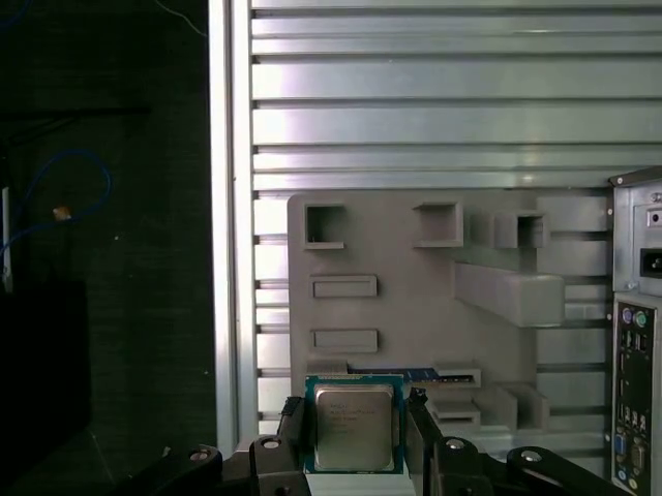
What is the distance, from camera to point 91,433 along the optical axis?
1242 mm

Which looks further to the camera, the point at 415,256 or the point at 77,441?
the point at 77,441

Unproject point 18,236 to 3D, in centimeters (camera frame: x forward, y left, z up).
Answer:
(122.4, 94.1, 5.3)

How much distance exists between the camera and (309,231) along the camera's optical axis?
0.333 meters

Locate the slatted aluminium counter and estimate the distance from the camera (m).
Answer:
(414,93), 0.362 m

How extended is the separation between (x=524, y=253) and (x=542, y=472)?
0.949 feet

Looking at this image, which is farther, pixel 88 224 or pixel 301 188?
pixel 88 224

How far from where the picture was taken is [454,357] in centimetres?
36.2

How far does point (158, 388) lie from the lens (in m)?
1.232

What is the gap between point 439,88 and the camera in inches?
14.25

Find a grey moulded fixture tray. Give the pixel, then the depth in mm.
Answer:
(414, 300), 360 mm

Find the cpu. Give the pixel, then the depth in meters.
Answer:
[353, 430], 0.152 meters

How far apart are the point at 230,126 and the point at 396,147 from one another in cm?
14.9

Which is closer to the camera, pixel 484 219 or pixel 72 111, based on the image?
pixel 484 219

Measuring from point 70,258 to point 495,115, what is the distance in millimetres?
1271

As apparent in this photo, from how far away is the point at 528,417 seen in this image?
33.5 centimetres

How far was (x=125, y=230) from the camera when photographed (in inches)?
48.05

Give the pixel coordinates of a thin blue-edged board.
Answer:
(389, 370)

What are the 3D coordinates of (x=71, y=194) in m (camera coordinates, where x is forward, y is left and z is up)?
(1.218, 0.773, 0.177)

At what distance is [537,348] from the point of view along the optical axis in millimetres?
369

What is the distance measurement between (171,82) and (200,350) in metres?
0.803
